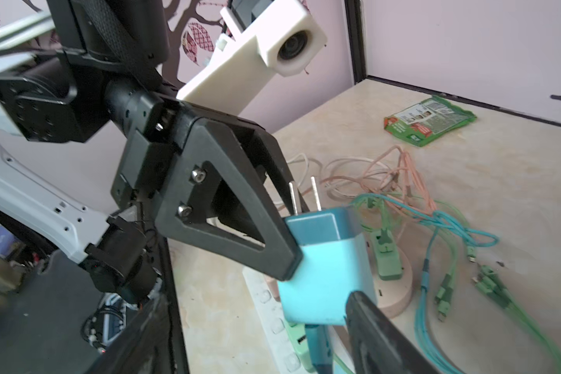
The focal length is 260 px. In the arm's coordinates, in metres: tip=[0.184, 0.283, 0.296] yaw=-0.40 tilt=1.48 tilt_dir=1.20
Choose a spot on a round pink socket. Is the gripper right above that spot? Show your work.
Round pink socket: at (396, 296)
Spot straight below the gripper: below the picture
Error right in the picture ≈ 0.098 m
Error up in the picture ≈ 0.127 m
Picture right, in the arm's axes = (cos(yaw), sin(yaw)) = (cos(-0.40), sin(-0.40)) = (0.921, -0.389)
Picture up, in the arm's axes = (-sin(yaw), cos(yaw)) = (0.389, 0.921)
Move = error right · picture right + error up · picture up = 0.098 · (0.921, -0.389) + 0.127 · (0.389, 0.921) = (0.140, 0.079) m
New position = tip + move = (0.184, 0.283) + (0.140, 0.079) = (0.324, 0.362) m
Distance to move = √(0.140² + 0.079²) = 0.161 m
Lined up (within 0.02 m)? 0.161 ≥ 0.02, so no
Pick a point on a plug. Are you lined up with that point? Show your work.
Plug: at (326, 279)
Spot straight below the gripper: below the picture
Error right in the picture ≈ 0.027 m
Error up in the picture ≈ 0.015 m
Picture right, in the arm's axes = (cos(yaw), sin(yaw)) = (cos(-0.40), sin(-0.40)) = (0.921, -0.389)
Picture up, in the arm's axes = (-sin(yaw), cos(yaw)) = (0.389, 0.921)
Move = error right · picture right + error up · picture up = 0.027 · (0.921, -0.389) + 0.015 · (0.389, 0.921) = (0.031, 0.003) m
New position = tip + move = (0.184, 0.283) + (0.031, 0.003) = (0.215, 0.286) m
Distance to move = √(0.031² + 0.003²) = 0.031 m
Lined up (within 0.02 m)? 0.031 ≥ 0.02, so no
